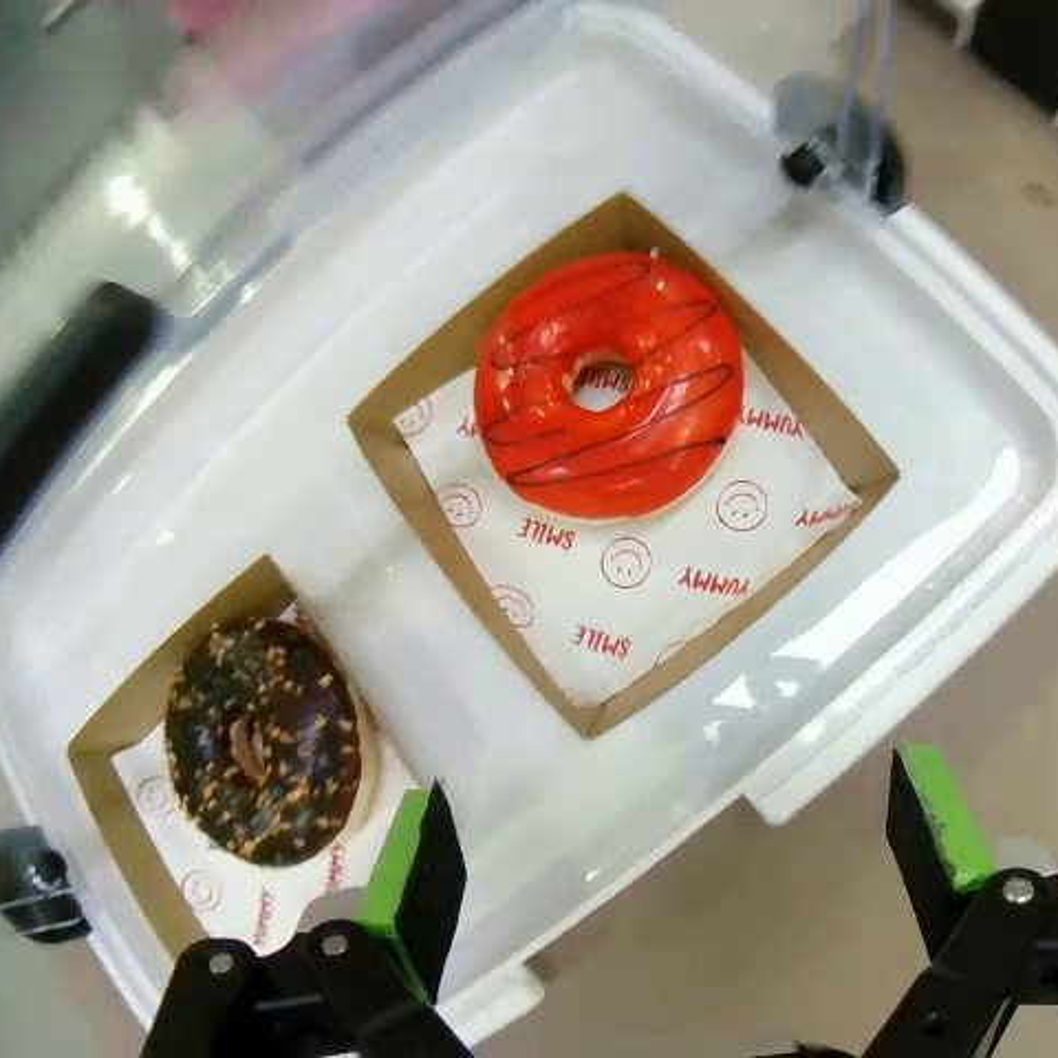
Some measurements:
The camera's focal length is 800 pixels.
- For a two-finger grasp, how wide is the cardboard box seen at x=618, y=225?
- Roughly 134 mm.
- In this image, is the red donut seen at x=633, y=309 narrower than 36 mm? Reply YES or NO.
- NO
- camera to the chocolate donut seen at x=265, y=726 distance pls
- Roughly 246 mm.
